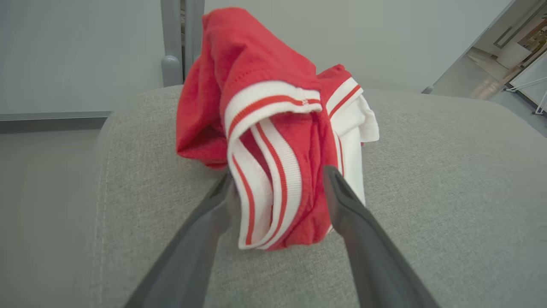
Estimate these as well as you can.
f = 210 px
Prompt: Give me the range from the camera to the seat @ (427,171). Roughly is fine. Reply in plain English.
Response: Estimated at 0.24 meters.

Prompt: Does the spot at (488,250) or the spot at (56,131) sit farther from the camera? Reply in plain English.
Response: The spot at (56,131) sits farther back.

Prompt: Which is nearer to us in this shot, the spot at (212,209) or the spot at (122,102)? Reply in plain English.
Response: The spot at (212,209) is nearer the lens.

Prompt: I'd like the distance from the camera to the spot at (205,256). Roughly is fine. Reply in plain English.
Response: Approximately 0.07 meters.

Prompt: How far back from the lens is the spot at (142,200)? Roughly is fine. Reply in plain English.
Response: It's roughly 0.16 meters from the lens.

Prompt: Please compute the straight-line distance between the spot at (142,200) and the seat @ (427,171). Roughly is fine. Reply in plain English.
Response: ~0.29 meters

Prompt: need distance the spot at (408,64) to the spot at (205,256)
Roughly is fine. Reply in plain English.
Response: 0.86 meters or so.

